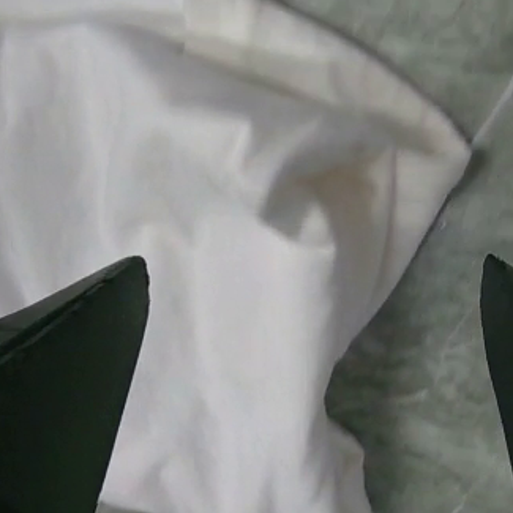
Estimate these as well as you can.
Question: Find the depth of the cloth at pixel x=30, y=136.
Answer: 26.2 centimeters.

Question: Does the cloth sit on the left-hand side of the gripper in this picture?
Answer: Yes.

